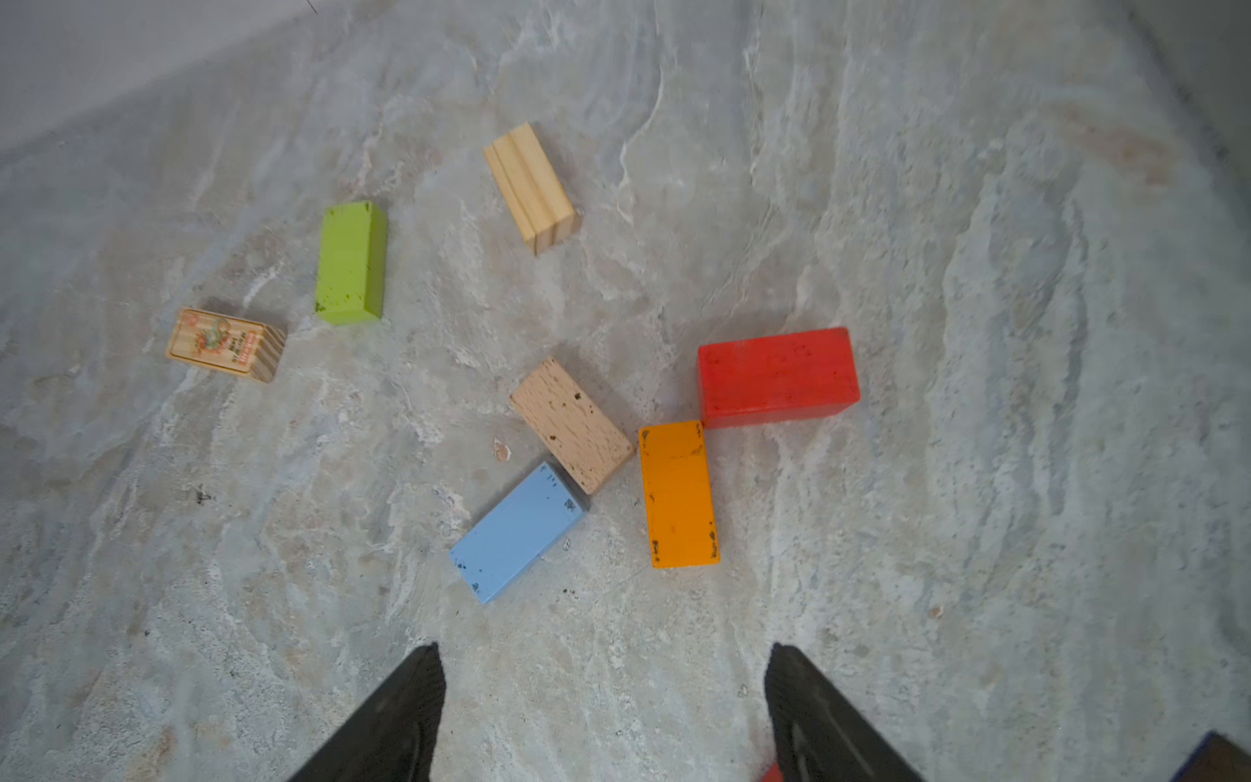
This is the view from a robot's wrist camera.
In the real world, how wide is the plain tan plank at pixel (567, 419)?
29 millimeters
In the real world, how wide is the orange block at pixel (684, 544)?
28 millimeters
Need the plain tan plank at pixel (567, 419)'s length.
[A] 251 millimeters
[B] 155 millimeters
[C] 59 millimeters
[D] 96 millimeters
C
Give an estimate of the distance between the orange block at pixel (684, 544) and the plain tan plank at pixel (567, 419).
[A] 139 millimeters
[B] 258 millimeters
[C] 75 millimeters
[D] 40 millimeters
C
